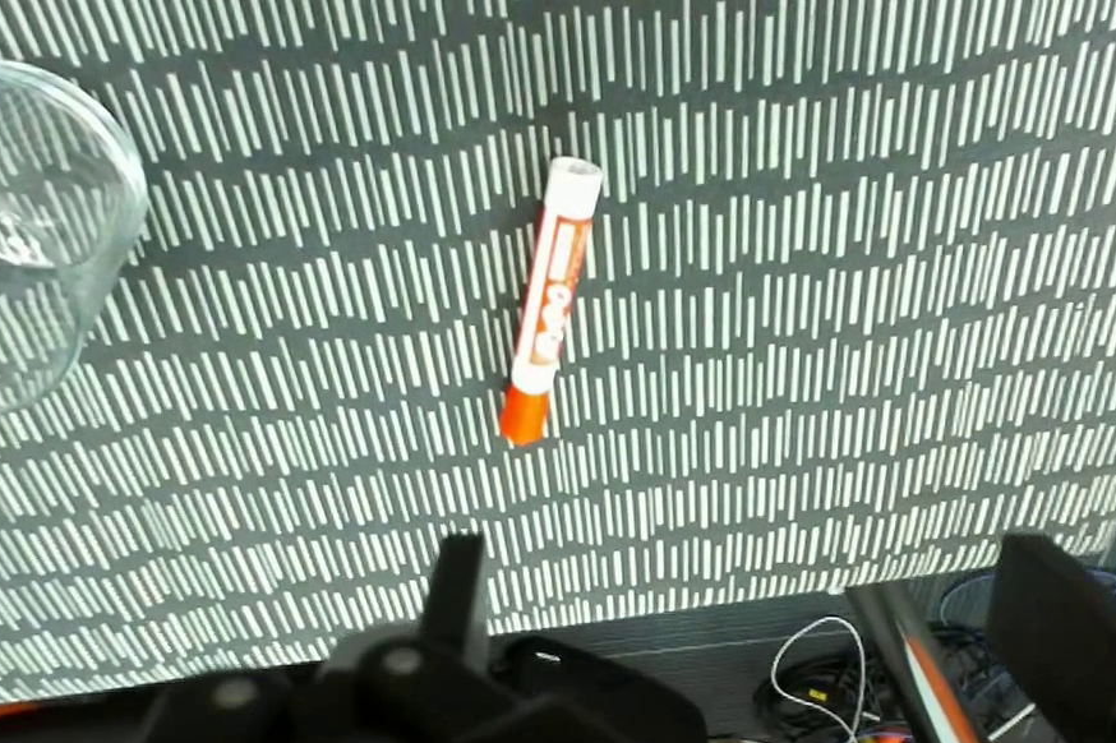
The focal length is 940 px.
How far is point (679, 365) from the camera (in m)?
0.40
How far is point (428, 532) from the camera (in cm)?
43.8
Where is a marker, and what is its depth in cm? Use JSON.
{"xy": [572, 174], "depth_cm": 33.0}
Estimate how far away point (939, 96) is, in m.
0.34
